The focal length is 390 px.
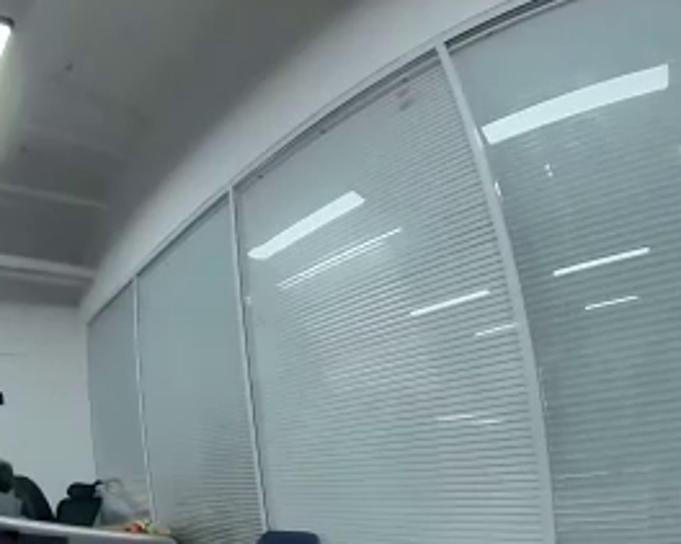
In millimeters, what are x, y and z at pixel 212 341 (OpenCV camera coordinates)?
(-615, 312, 1822)

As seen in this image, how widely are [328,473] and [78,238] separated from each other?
10.949ft

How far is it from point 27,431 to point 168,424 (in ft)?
5.700

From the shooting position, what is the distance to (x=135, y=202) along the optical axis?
9.144 feet

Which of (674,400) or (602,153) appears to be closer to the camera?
(674,400)

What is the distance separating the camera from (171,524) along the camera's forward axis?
179.6 centimetres

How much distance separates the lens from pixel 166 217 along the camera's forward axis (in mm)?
2384

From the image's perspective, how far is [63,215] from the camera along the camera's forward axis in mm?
3222

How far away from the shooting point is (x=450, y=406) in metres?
1.028

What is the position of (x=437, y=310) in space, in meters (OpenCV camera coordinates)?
(0.281, 0.104, 1.139)

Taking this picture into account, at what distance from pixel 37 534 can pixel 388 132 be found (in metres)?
1.484

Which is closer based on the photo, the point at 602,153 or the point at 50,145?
the point at 602,153

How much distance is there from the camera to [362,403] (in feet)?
3.965

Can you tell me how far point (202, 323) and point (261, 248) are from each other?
52.4 cm

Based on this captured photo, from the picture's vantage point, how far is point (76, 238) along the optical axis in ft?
10.865

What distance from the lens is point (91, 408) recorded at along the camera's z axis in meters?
2.866

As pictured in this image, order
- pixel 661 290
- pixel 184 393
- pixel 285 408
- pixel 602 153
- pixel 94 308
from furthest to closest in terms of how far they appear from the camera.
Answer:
pixel 94 308 > pixel 184 393 > pixel 285 408 > pixel 602 153 > pixel 661 290

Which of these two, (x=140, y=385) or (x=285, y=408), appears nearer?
(x=285, y=408)

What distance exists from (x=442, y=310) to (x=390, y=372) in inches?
9.70

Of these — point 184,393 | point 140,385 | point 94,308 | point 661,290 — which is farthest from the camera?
point 94,308

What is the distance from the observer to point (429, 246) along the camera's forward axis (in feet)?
3.984

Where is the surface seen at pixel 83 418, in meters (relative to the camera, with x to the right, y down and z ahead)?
(-2.247, 1.125, 2.841)

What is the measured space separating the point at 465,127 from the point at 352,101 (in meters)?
0.508
